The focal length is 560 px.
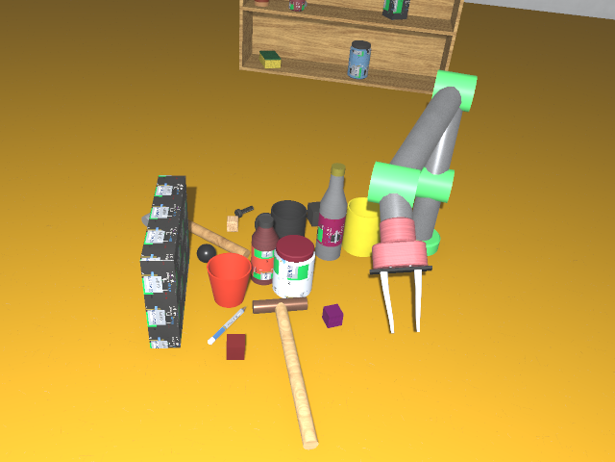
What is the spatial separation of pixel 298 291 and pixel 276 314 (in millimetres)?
73

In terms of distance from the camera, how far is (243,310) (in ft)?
3.675

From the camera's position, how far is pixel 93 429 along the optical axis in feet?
2.901

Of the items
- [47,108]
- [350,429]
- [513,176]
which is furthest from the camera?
[47,108]

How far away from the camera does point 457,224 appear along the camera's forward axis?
1456 millimetres

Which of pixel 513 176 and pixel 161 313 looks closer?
pixel 161 313

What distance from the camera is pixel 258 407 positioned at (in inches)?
37.12

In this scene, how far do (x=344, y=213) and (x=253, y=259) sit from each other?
22.6 cm

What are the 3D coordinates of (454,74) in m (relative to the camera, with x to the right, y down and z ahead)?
(0.310, -0.330, 1.178)

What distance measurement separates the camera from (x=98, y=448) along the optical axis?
85.9 centimetres

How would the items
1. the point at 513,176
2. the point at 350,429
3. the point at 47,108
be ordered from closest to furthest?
the point at 350,429 → the point at 513,176 → the point at 47,108

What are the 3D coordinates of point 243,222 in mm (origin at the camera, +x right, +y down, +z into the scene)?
(-159, -20, 1385)

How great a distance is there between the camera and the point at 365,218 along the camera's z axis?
1.247m

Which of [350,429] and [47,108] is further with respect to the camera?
[47,108]

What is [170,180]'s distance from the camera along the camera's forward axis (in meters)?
1.122

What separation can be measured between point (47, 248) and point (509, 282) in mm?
1046

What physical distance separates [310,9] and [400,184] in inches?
56.52

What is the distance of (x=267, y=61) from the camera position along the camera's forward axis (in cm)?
225.4

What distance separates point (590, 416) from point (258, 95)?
4.989ft

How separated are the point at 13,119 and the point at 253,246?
42.08 inches

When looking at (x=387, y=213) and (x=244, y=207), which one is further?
(x=244, y=207)

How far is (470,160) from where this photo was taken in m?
1.769

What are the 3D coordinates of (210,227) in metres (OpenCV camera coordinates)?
(-0.235, -0.008, 1.357)
